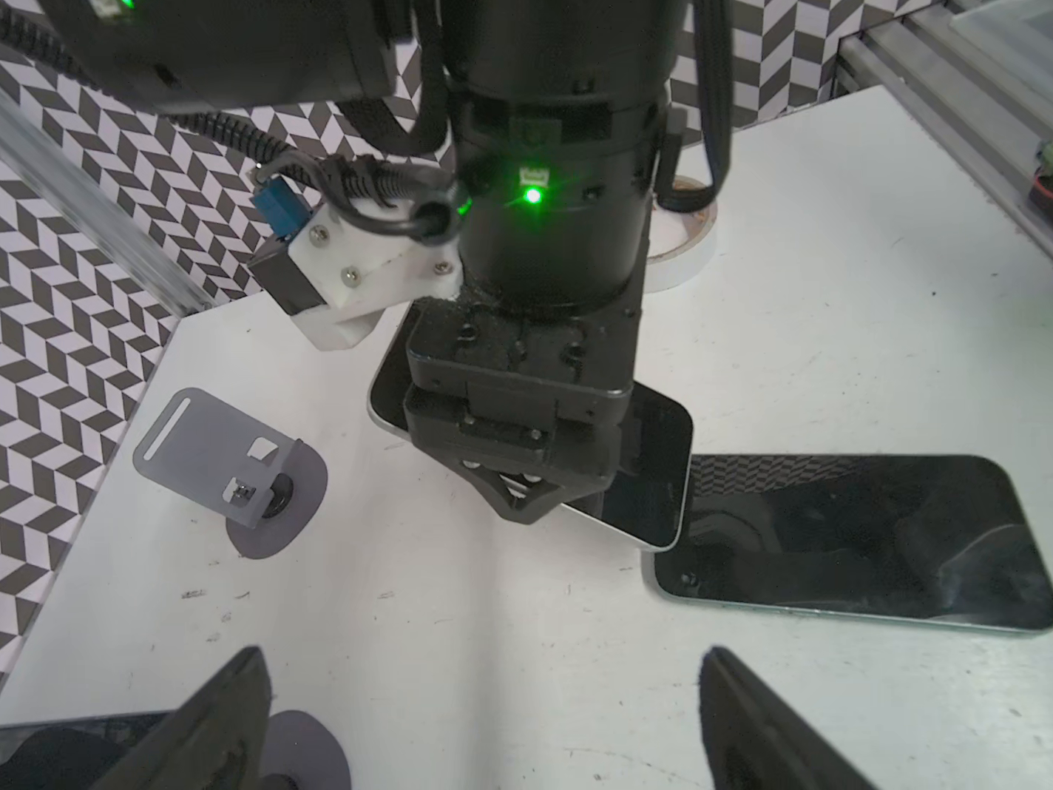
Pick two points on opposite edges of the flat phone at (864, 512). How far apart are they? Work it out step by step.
True span ≈ 7.1 cm
Edge pixels: (854, 617), (870, 454)
Span in the image = √((870 − 854)² + (617 − 454)²) = 164 px
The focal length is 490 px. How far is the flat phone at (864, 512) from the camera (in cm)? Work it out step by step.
Depth = focal length × true span ÷ span in the image = 490 × 7.1 ÷ 164 = 21.2 cm
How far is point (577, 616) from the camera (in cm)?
24.9
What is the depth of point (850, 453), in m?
0.244
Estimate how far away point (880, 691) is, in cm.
19.4
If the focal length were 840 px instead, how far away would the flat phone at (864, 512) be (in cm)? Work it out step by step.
Depth = focal length × true span ÷ span in the image = 840 × 7.1 ÷ 164 = 36.4 cm
